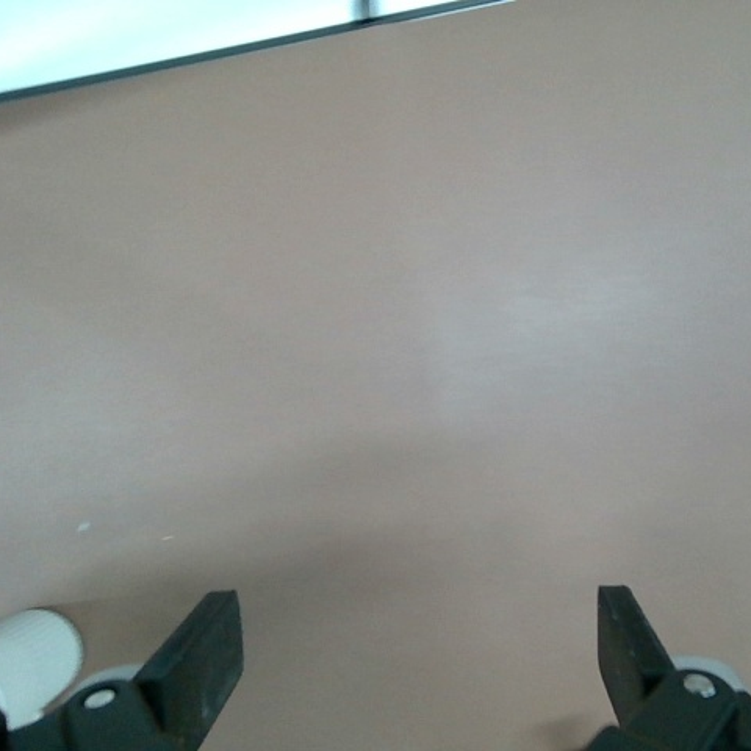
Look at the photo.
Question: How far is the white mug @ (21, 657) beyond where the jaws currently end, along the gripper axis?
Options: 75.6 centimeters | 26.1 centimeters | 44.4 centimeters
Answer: 26.1 centimeters

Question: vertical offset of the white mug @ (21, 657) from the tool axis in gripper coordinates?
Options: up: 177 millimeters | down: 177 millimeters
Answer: down: 177 millimeters

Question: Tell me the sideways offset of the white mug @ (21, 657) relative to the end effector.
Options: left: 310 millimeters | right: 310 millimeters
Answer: left: 310 millimeters

